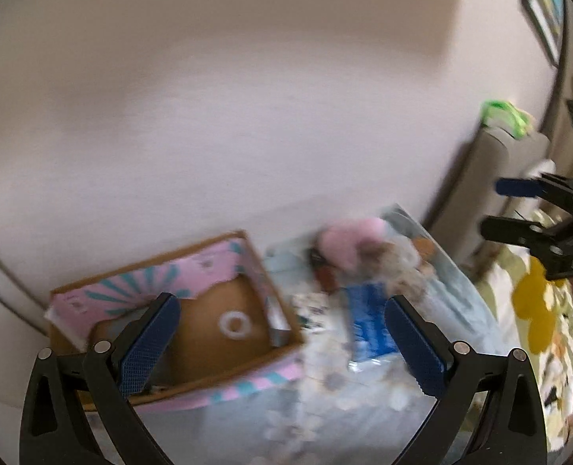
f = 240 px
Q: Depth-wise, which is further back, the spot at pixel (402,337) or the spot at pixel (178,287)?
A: spot at pixel (178,287)
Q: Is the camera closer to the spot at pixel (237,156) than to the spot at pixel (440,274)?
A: yes
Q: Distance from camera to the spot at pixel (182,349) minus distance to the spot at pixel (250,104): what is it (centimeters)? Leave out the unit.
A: 9.1
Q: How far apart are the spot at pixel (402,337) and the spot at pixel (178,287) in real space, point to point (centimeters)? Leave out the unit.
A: 32.8
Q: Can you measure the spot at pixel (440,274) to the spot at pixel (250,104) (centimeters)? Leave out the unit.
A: 46.0
